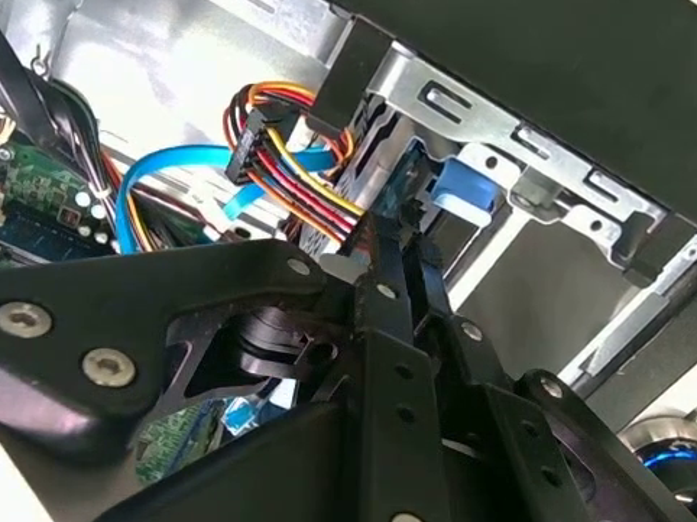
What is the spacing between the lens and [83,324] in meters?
0.072

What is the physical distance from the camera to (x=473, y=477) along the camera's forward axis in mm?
85

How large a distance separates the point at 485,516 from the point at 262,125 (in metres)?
0.107

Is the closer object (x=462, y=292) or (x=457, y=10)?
(x=457, y=10)

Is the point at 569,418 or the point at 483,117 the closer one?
the point at 569,418

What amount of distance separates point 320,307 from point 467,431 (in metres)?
0.036

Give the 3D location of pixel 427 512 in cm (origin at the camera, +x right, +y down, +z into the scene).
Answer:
(0.9, 2.9, 6.5)

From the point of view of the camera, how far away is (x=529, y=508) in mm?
75

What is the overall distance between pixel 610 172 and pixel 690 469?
347mm

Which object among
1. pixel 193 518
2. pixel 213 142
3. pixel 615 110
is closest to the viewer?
pixel 193 518

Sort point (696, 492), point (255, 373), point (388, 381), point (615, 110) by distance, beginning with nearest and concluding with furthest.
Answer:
point (388, 381)
point (255, 373)
point (615, 110)
point (696, 492)

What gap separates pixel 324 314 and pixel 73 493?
5.6cm

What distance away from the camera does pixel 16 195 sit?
308 mm

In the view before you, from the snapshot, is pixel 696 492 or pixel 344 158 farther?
pixel 696 492

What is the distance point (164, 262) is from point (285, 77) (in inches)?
8.77

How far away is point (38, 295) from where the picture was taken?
0.073 meters

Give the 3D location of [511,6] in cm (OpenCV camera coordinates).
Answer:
(3.3, -5.1, 11.7)

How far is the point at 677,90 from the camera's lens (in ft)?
0.410

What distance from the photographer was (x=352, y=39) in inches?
4.87

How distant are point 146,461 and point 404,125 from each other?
0.346 metres

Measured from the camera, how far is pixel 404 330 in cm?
10.8

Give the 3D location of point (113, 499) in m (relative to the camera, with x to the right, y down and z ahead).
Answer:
(-0.027, 0.027, 0.064)

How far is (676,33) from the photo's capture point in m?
0.120
